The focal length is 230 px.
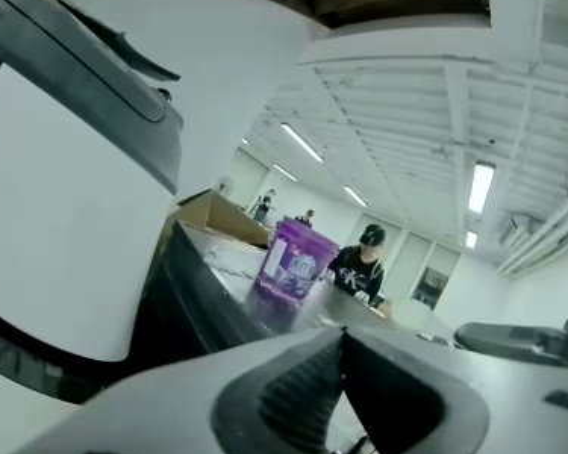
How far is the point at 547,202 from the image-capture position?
1.528 m

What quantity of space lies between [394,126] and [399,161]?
873 millimetres

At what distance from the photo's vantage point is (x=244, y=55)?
51.95 inches

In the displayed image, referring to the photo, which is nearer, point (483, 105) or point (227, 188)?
point (483, 105)

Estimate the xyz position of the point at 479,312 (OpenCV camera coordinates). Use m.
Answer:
(3.677, 1.761, 3.263)

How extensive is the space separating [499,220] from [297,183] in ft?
13.627

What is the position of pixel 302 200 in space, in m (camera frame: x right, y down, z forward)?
(0.411, -0.617, 5.290)

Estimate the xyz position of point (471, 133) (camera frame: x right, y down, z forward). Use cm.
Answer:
(180.1, -93.2, 164.8)

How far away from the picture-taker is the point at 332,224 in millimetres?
5047

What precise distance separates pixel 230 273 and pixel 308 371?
0.425 m

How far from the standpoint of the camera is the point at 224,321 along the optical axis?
0.372 m

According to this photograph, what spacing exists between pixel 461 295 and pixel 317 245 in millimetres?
4805

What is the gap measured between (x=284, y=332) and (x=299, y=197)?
16.549ft

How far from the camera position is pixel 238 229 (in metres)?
1.371

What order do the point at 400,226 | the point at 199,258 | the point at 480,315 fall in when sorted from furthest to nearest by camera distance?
the point at 400,226, the point at 480,315, the point at 199,258

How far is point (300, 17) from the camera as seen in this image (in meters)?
1.345

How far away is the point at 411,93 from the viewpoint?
1740 millimetres

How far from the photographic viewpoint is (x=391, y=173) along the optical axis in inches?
143.35

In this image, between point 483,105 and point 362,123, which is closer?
point 483,105

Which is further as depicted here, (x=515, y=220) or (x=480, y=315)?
(x=480, y=315)

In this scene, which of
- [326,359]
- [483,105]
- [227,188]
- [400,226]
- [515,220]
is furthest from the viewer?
[227,188]

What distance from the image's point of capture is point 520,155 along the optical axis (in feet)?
4.542

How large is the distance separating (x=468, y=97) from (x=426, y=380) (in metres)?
2.201
